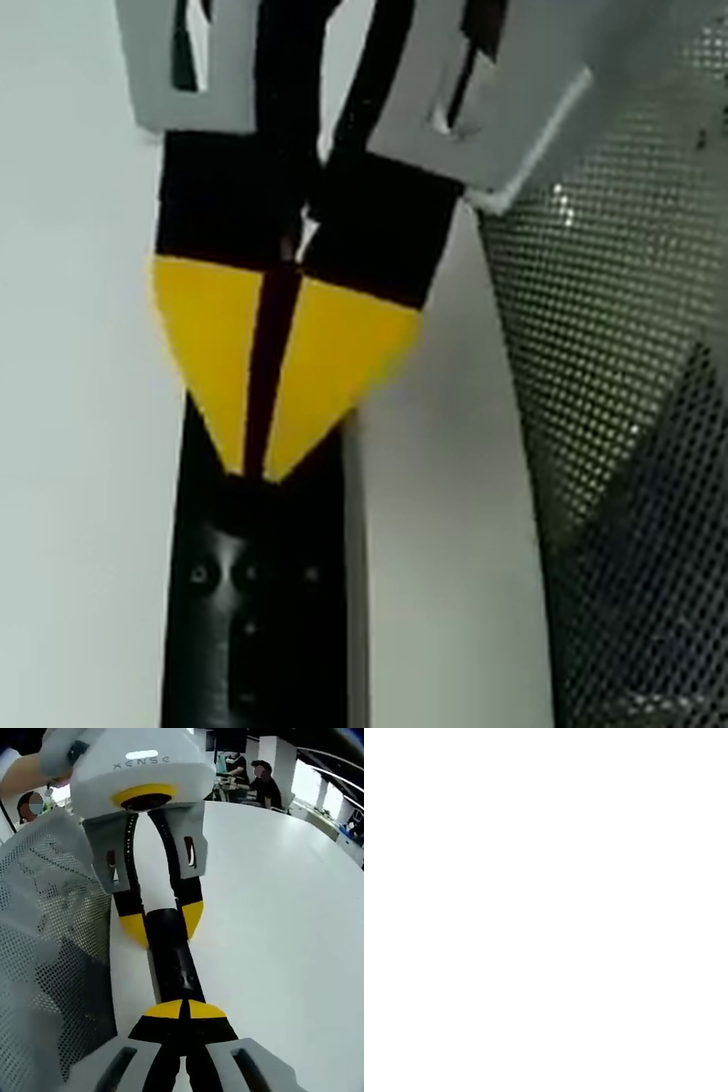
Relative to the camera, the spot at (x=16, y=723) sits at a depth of 11.8 centimetres.
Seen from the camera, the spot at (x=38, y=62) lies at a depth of 27.9 centimetres.
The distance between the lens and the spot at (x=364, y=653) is 13.9 centimetres.
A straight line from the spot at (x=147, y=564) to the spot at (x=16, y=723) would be 5.2 centimetres long.
